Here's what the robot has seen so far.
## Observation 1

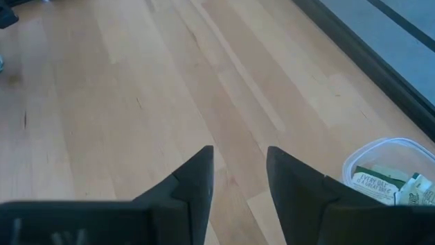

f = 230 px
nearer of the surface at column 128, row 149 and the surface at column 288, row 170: the surface at column 288, row 170
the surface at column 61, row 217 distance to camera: 0.034 m
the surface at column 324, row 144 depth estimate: 0.285 m
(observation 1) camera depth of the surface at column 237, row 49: 0.364 m
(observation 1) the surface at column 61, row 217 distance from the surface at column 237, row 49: 0.360 m
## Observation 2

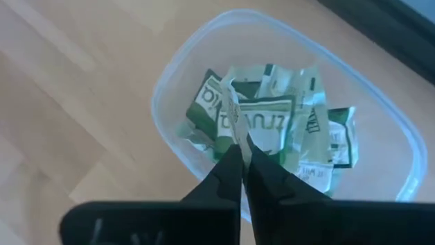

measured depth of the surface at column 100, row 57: 0.180 m
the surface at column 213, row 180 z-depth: 0.070 m
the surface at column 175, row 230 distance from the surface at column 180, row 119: 0.138 m
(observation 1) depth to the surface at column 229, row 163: 0.285 m
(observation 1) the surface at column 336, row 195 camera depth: 0.061 m
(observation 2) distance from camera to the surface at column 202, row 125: 0.144 m
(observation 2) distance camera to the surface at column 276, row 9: 0.172 m
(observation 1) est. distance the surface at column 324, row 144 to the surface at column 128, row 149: 0.258 m
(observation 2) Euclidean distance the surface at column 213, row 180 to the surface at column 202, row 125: 0.076 m
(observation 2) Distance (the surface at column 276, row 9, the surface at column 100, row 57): 0.145 m
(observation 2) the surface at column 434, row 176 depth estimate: 0.156 m
